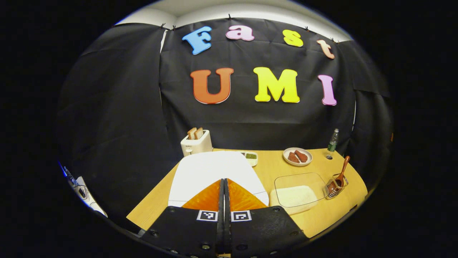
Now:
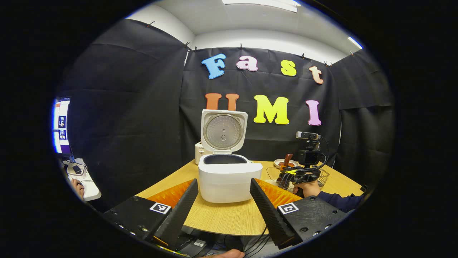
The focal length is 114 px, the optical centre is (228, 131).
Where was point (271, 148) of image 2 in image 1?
[280, 133]
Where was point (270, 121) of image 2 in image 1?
[276, 99]
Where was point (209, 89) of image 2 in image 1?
[194, 66]
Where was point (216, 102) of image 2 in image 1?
[205, 80]
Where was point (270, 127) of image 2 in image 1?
[276, 106]
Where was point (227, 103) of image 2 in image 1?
[219, 79]
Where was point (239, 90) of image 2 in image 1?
[232, 63]
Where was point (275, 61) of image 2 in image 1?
[275, 30]
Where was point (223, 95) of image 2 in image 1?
[212, 71]
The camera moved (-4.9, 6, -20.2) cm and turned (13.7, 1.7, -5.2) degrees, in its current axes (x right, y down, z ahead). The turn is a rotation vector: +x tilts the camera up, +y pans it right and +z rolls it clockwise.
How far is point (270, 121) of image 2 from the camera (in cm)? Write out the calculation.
Same point in image 1: (276, 99)
Lens distortion: too large to triangulate
Depth by eye ~ 93.3 cm
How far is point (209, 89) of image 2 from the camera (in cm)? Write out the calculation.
Same point in image 1: (194, 66)
Lens distortion: too large to triangulate
Depth by eye ~ 96.4 cm
